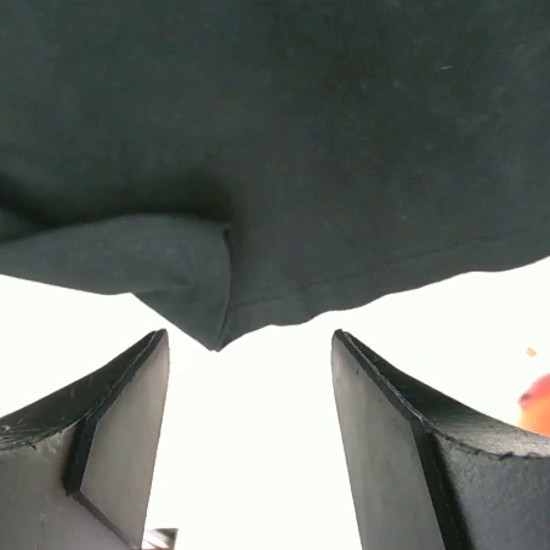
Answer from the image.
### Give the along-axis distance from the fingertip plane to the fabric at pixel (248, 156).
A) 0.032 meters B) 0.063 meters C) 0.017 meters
B)

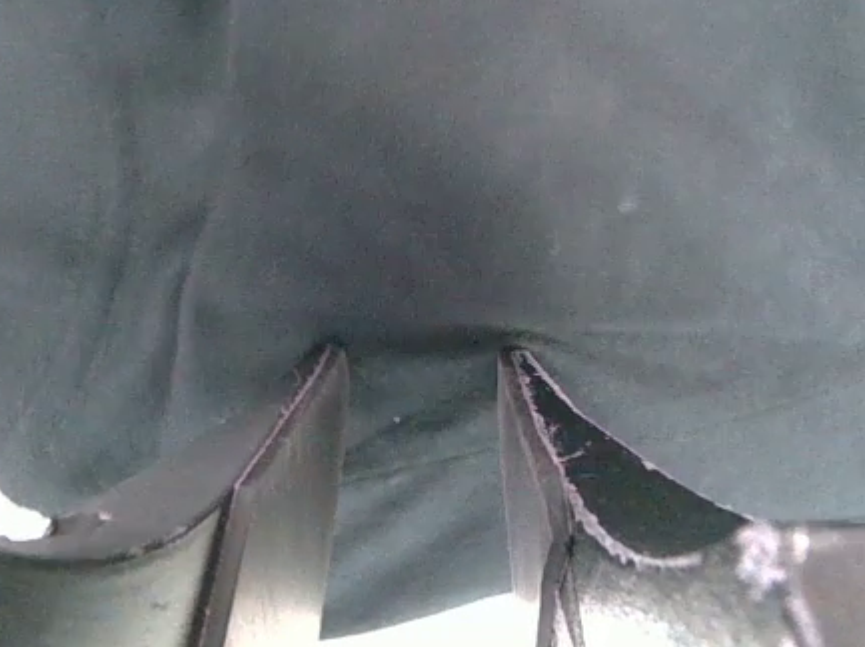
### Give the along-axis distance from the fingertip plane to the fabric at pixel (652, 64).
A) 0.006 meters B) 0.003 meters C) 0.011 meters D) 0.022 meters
D)

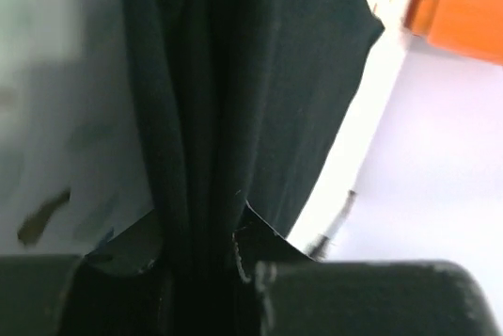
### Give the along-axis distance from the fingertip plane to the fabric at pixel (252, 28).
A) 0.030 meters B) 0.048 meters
A)

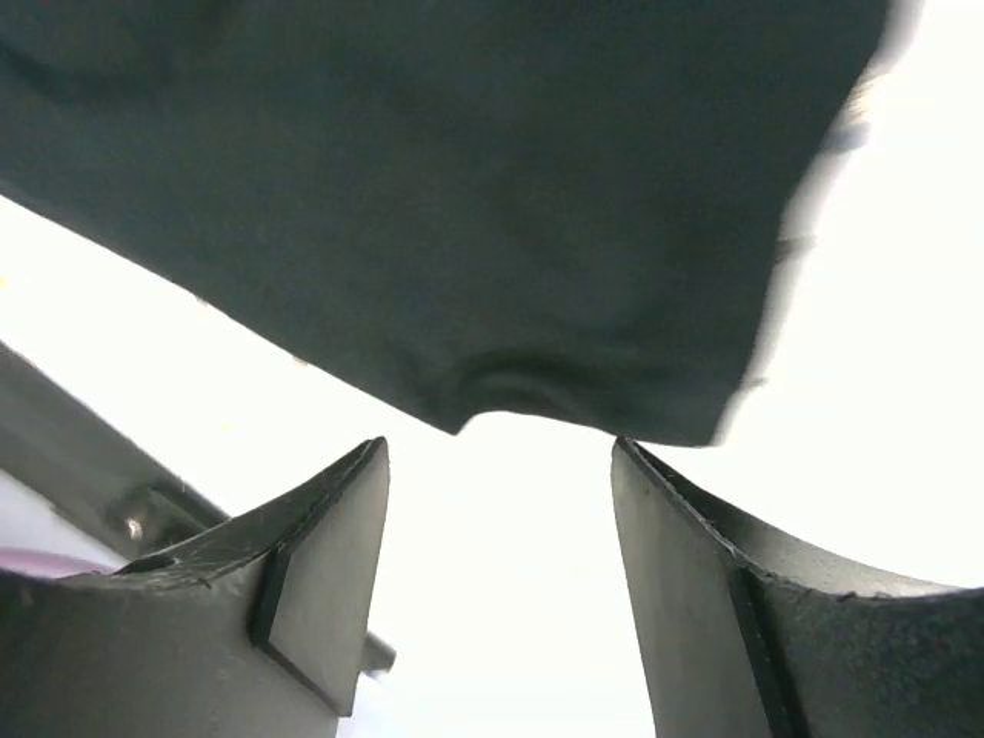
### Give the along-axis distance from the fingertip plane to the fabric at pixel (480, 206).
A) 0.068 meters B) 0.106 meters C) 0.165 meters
A)

